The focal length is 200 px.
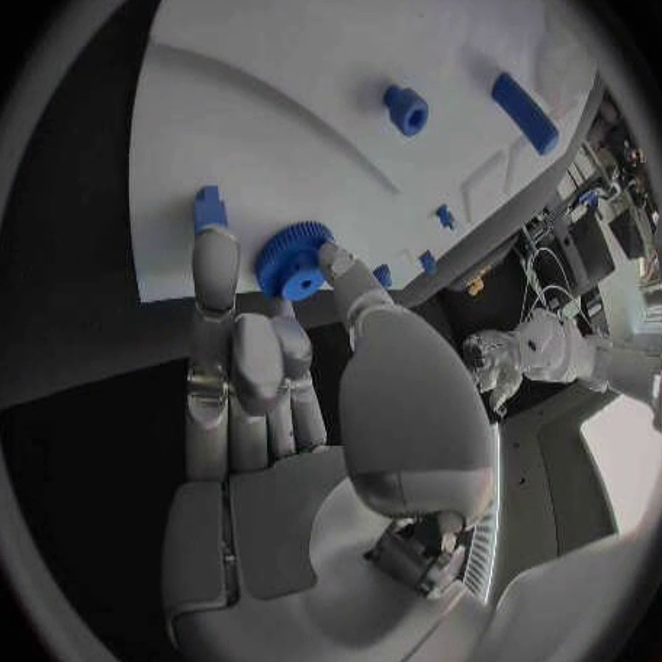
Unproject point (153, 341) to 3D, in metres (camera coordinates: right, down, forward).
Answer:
(-0.162, 0.007, 0.135)

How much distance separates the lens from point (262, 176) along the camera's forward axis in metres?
0.076

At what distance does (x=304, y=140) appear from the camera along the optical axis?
69 millimetres

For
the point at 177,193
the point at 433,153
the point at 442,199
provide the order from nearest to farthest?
the point at 177,193 → the point at 433,153 → the point at 442,199

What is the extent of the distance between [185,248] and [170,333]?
3.68 inches

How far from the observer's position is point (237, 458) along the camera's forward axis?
3.09 inches

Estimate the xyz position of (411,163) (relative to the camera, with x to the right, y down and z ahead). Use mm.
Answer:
(50, -84, 100)

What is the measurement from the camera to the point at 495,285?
1968 millimetres

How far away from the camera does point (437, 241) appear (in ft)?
0.784

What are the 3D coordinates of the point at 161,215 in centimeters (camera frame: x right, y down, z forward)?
(-7.6, -4.2, 6.3)

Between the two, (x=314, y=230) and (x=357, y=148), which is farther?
(x=314, y=230)

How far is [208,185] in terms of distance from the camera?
0.216 feet

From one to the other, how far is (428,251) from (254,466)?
0.281 metres

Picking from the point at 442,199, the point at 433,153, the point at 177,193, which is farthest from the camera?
the point at 442,199

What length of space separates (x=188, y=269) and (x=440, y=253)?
33.9 cm

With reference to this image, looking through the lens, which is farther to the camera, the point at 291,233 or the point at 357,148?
the point at 291,233

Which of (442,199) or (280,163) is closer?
(280,163)

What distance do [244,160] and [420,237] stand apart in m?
0.198

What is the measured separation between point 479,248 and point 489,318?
91.56 inches

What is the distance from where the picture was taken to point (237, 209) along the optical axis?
0.084 meters

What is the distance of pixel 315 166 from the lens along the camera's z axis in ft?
0.274

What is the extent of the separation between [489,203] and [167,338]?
391mm

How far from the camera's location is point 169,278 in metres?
0.092
